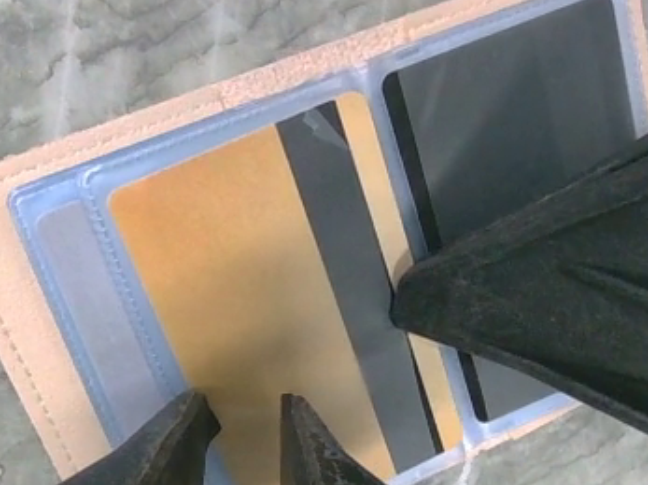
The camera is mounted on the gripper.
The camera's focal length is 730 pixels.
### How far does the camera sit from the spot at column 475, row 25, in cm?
16.8 centimeters

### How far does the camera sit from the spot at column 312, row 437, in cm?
12.3 centimeters

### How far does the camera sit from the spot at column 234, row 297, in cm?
15.4 centimeters

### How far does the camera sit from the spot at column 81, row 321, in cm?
14.5 centimeters

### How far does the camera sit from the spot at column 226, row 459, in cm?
15.7 centimeters

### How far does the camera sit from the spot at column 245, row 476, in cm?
15.9 centimeters

